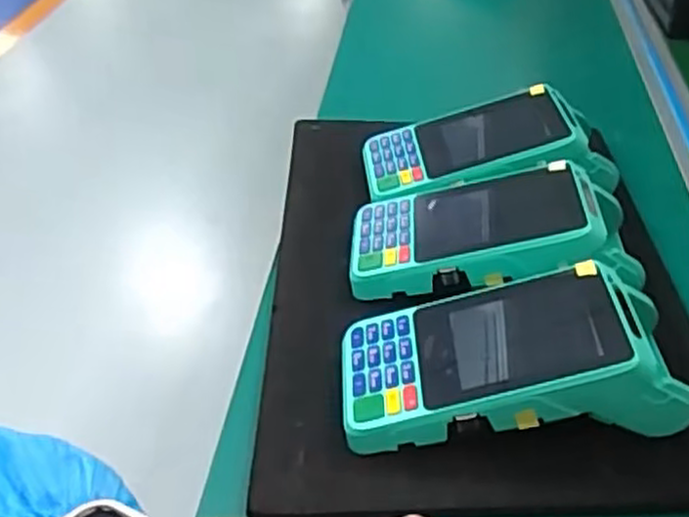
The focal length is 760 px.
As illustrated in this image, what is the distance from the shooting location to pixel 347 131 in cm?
60.8

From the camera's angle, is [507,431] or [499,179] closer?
[507,431]

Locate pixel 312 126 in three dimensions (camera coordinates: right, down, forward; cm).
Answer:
(-2.5, -10.8, 62.0)

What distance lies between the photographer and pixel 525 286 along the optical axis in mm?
398

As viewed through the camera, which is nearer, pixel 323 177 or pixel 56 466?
pixel 56 466

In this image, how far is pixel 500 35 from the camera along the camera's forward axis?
1.03 m

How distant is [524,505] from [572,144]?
249mm

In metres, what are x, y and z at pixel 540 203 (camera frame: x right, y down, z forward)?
(0.125, -0.035, 0.469)

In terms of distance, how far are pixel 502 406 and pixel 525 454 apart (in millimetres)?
33

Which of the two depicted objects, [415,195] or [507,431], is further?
[415,195]

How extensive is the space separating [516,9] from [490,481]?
800 millimetres

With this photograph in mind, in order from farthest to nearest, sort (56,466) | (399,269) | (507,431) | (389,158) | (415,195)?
1. (389,158)
2. (415,195)
3. (399,269)
4. (507,431)
5. (56,466)

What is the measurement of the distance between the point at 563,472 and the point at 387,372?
9.9cm

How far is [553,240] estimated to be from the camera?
419 mm

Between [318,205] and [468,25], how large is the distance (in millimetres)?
629

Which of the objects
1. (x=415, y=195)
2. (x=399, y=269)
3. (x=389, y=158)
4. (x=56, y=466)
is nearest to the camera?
(x=56, y=466)

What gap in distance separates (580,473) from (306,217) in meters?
0.26

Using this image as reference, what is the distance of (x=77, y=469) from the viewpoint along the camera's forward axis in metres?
0.31

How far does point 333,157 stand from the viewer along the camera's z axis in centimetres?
57.9

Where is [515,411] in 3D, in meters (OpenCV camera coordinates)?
(0.082, 0.073, 0.355)

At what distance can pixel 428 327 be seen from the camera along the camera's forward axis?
39.7 centimetres

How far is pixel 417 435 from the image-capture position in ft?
1.20

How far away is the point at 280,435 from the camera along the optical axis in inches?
15.34
